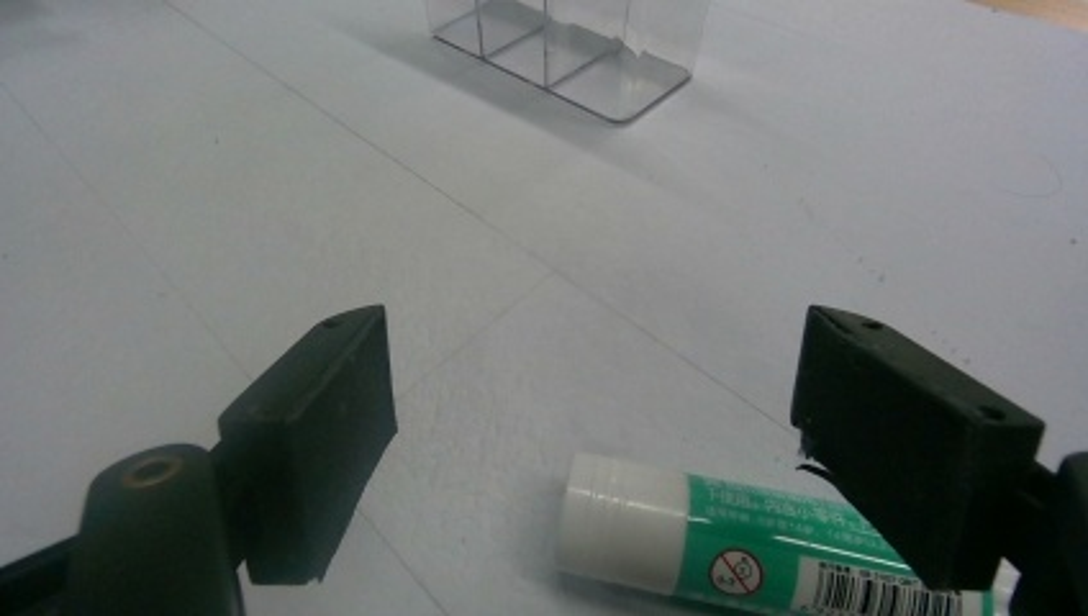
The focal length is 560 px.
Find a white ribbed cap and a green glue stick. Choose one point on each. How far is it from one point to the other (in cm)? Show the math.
White ribbed cap: at (624, 501), depth ≈ 12.1 cm
Green glue stick: at (704, 540), depth ≈ 11.5 cm
Difference in the image plane ≈ 1.7 cm
Depth difference = 12.1 − 11.5 = 0.6 cm
Distance = √(difference in the image plane² + depth difference²) = √(1.7² + 0.6²) = 1.8 cm
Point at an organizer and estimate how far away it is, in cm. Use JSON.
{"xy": [606, 52], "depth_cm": 22.0}
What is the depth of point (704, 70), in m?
0.27
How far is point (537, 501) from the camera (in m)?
0.14
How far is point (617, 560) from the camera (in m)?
0.12
